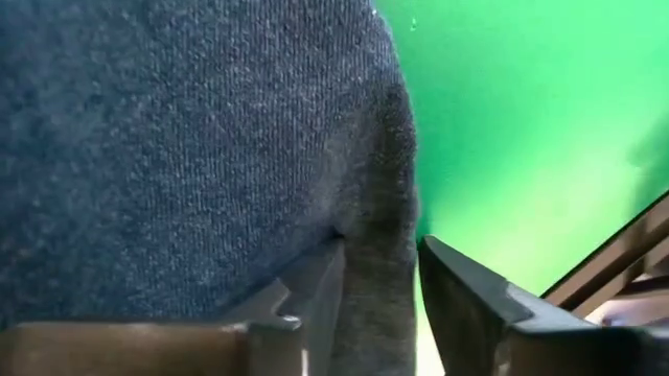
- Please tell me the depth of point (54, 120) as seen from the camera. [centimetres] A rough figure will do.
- 7 centimetres
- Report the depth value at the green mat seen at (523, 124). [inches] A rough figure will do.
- 4 inches
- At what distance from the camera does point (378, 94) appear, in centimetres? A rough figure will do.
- 8 centimetres
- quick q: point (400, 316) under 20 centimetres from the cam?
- Yes
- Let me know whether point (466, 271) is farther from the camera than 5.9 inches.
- No
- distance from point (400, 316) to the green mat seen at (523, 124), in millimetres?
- 67 millimetres
